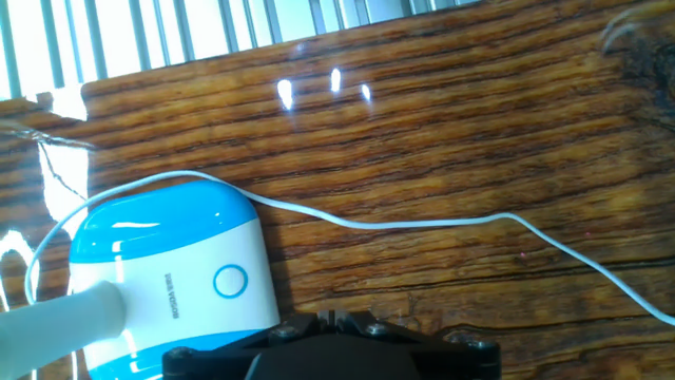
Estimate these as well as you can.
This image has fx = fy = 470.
[request] What's the grasp width for the button at pixel column 230, row 280, in metres?
[reply] 0.025
[request] Looking at this photo, what's the depth of the button at pixel column 230, row 280, in metres?
[reply] 0.370
